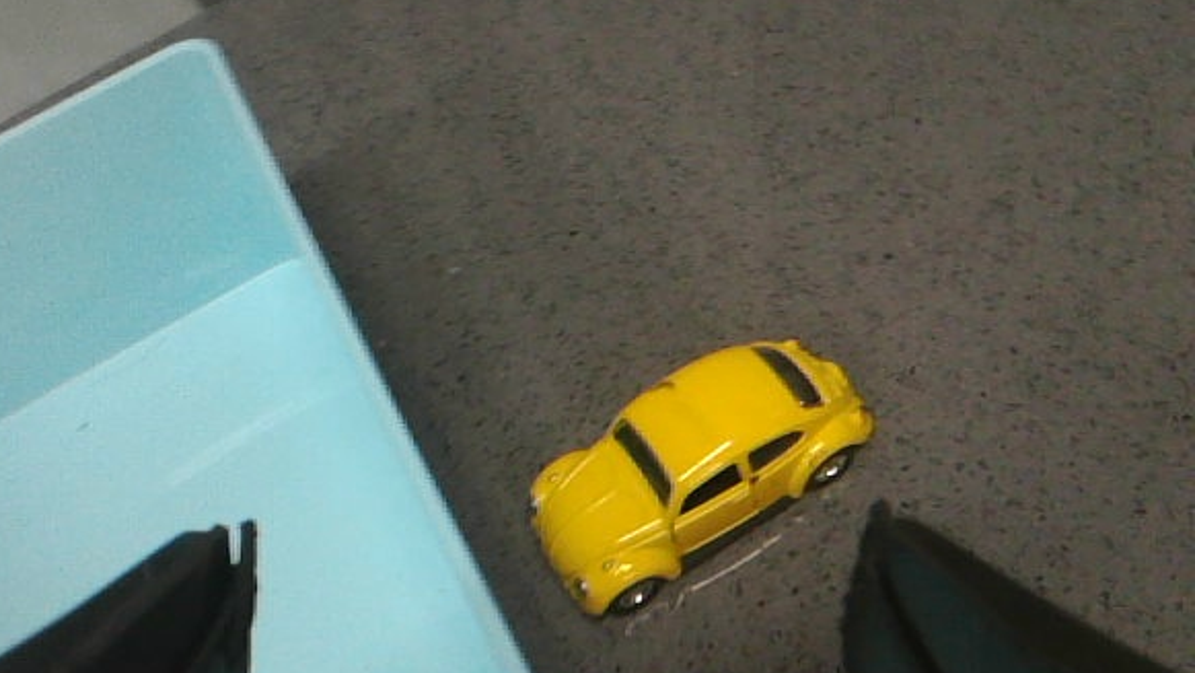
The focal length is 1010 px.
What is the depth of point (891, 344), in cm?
33.2
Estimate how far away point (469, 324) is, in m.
0.381
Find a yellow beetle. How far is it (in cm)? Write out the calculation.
Position in the image: (753, 424)
Edges: (549, 561), (839, 370)
Span in the image = √((839 − 549)² + (561 − 370)²) = 347 px
Real span ≈ 10.4 cm
Depth = focal length × real span / span in the image = 1010 × 10.4 / 347 = 30.3 cm
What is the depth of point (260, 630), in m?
0.327
